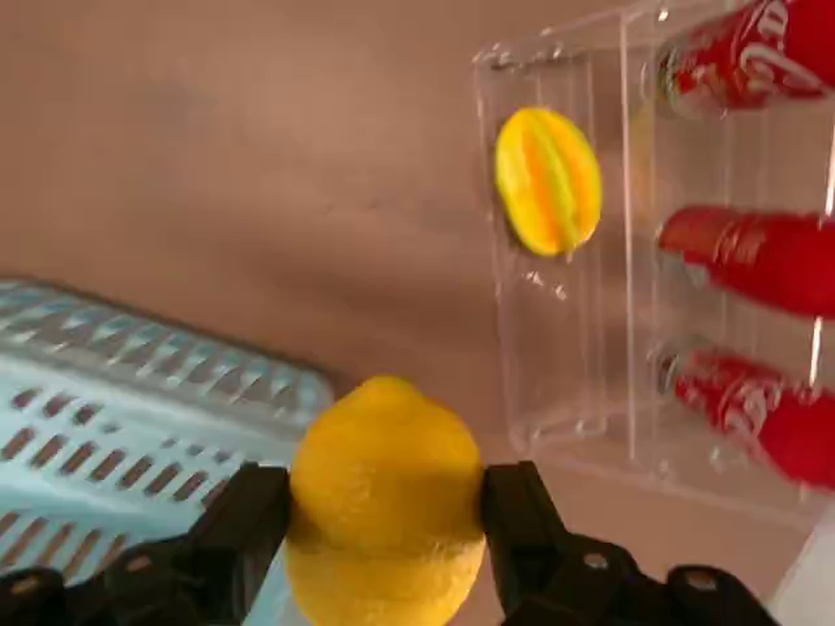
Which statement about distance from the camera is false: the plain round yellow fruit seen at (386, 458) is nearer or the yellow striped fruit seen at (548, 179) is nearer?
the yellow striped fruit is nearer
If a cloth were dragged sideways across the view toward the right, which would be the final one it met, the yellow striped fruit seen at (548, 179) or the plain round yellow fruit seen at (386, 458)?
the yellow striped fruit
To slide the plain round yellow fruit seen at (386, 458) until it touches the yellow striped fruit seen at (548, 179), which way, right or left, must the plain round yellow fruit seen at (386, 458) be pushed as seen in the image?
right
